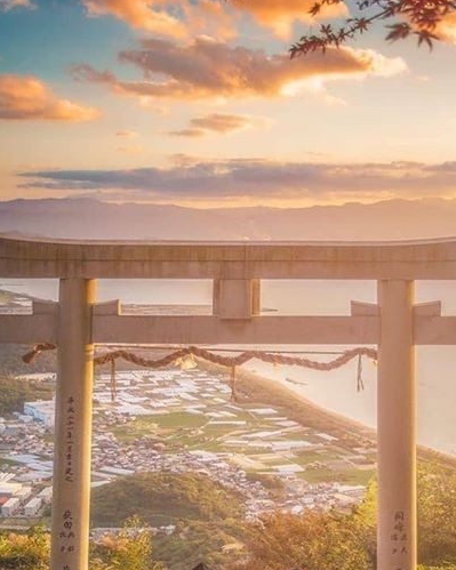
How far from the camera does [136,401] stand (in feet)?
77.7

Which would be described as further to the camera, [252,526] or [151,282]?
[252,526]

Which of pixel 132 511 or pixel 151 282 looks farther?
pixel 132 511

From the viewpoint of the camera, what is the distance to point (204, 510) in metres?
18.0

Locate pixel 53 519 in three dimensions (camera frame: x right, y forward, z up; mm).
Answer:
(-1944, 9176, -2604)

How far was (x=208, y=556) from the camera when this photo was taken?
15.3m

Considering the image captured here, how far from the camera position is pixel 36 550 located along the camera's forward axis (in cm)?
1299

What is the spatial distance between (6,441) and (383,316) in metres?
11.7

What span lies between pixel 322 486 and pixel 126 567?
530cm

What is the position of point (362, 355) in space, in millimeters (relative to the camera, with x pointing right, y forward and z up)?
(1543, 9585, -817)

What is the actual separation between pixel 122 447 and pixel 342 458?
570 cm

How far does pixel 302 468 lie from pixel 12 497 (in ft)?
21.4

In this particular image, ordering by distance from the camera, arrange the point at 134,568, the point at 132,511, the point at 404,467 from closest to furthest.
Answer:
1. the point at 404,467
2. the point at 134,568
3. the point at 132,511

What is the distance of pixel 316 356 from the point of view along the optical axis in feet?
32.8

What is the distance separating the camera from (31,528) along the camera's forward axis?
48.7 feet

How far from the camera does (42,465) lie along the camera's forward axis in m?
18.1

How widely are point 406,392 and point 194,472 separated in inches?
441

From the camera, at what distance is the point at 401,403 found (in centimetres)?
911

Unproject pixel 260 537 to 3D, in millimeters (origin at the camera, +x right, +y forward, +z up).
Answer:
(566, 14544, -4466)

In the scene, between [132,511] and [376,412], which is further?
[132,511]

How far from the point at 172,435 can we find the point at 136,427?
1792 millimetres

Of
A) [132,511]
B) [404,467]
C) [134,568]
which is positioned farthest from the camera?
[132,511]

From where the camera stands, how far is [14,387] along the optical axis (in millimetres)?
21708
